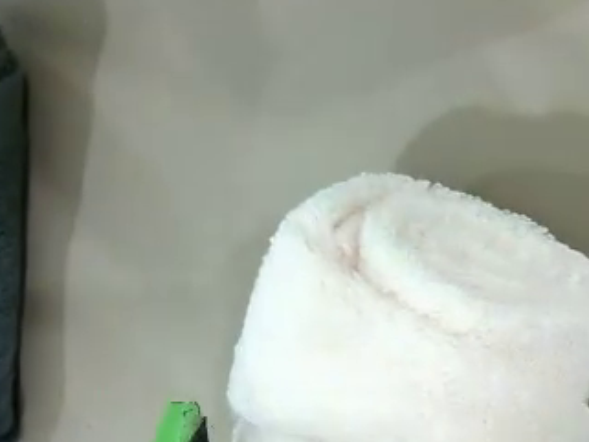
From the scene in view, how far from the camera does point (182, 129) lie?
7.78 inches

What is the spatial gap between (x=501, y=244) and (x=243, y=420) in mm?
61

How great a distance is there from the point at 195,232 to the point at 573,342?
0.405 ft

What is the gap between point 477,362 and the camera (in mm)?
108

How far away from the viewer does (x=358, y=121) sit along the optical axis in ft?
0.563

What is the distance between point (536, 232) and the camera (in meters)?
0.124

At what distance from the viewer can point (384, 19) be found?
16.2cm

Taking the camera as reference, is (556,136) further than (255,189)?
No

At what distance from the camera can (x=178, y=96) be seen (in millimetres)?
196

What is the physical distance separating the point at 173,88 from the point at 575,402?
0.466 ft

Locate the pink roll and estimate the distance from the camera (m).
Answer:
[415,353], 0.110 m

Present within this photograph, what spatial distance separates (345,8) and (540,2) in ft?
0.162

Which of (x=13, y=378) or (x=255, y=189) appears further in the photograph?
(x=13, y=378)

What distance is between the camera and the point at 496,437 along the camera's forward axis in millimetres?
107

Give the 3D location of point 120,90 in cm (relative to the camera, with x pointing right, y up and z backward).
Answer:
(-5.6, 4.1, -20.6)

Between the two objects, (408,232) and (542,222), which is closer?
(408,232)

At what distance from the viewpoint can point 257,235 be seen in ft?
0.634

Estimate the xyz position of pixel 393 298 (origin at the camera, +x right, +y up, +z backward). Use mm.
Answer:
(17, -13, -114)
